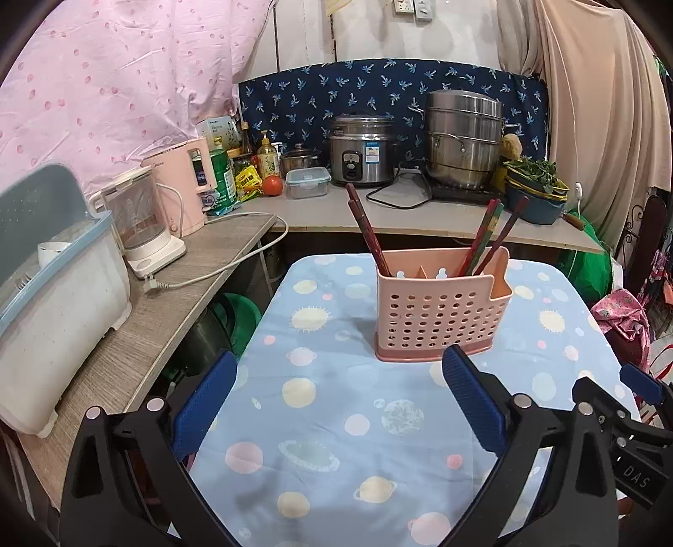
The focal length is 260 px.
> Range to the spot at column 304, row 364?
A) 206 mm
B) 353 mm
B
> Work out how far the spot at column 170, row 211 is from the camera's viewpoint.
A) 326 mm
B) 194 mm
C) 115 mm
D) 548 mm
D
> What depth does the camera see the spot at column 263, row 343 at?
A) 388 mm
B) 221 mm
A
> Range to the spot at column 439, row 280?
A) 261 mm
B) 133 mm
C) 186 mm
D) 366 mm
A
> distance the spot at column 437, row 264 and the spot at column 304, row 364
A) 448 mm
B) 231 mm
B
> Please compare the spot at column 332, row 448 and the spot at column 437, row 264 and say which is nearer to the camera.
A) the spot at column 332, row 448
B) the spot at column 437, row 264
A
